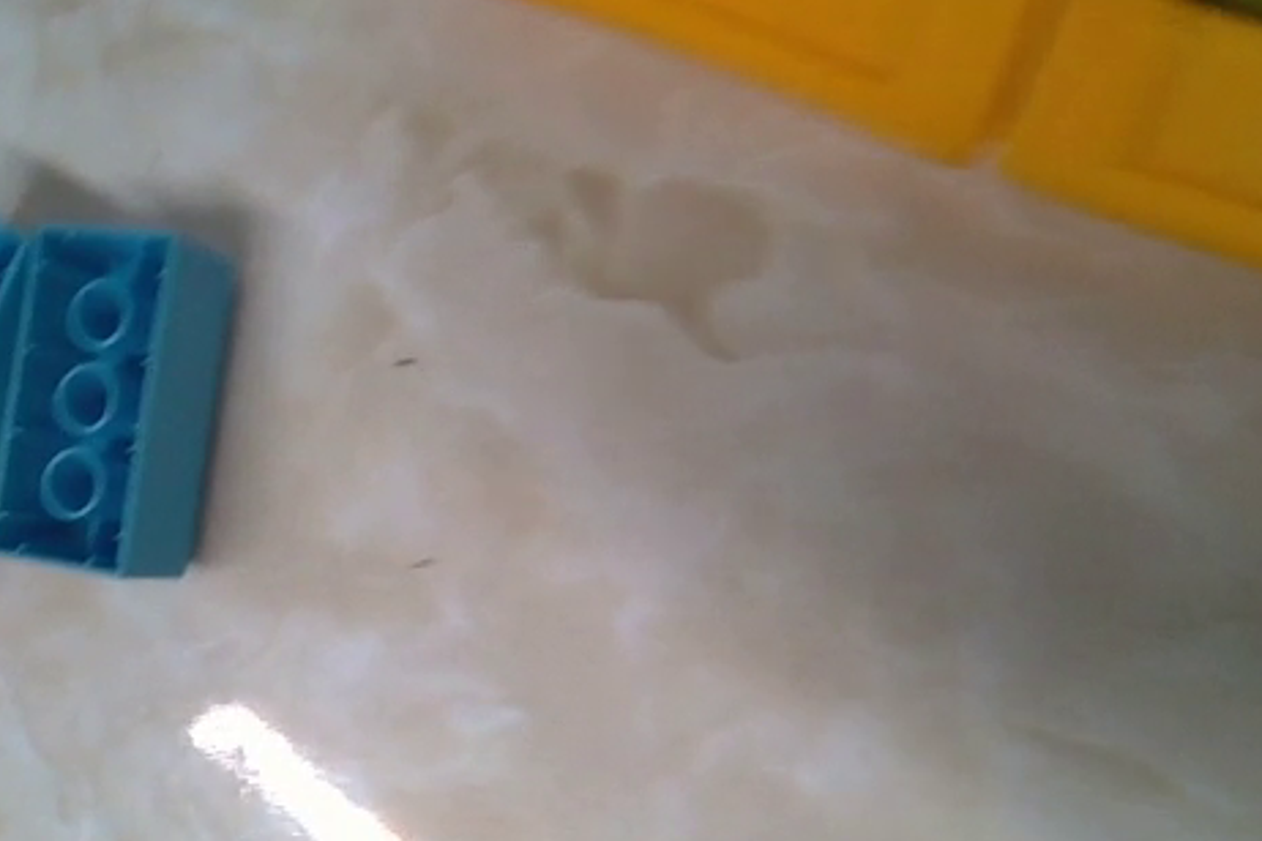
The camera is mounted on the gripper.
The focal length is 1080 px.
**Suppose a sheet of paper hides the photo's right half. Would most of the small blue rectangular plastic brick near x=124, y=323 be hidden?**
No.

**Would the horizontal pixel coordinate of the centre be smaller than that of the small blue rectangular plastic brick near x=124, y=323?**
No.

